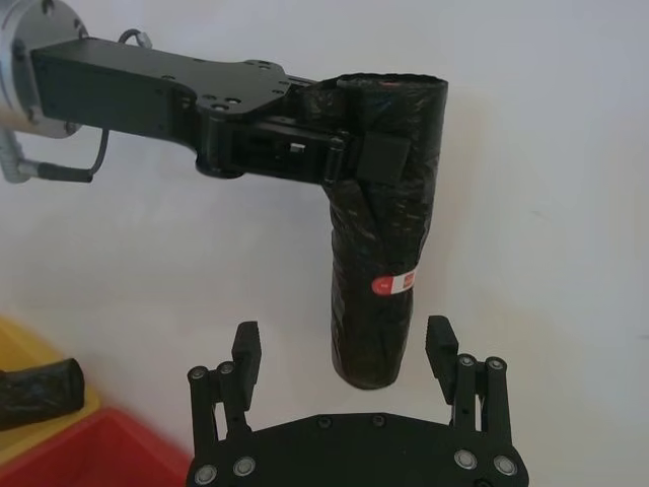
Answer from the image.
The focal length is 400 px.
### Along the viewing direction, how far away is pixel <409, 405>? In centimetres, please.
around 27.5cm

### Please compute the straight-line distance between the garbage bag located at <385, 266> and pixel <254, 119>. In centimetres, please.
around 7.9cm

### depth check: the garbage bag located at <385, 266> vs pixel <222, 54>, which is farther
pixel <222, 54>

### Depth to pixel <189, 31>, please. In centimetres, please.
around 29.7cm

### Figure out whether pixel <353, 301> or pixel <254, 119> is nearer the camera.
pixel <254, 119>

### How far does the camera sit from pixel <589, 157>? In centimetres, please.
around 20.6cm

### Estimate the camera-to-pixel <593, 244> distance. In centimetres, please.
around 21.6cm

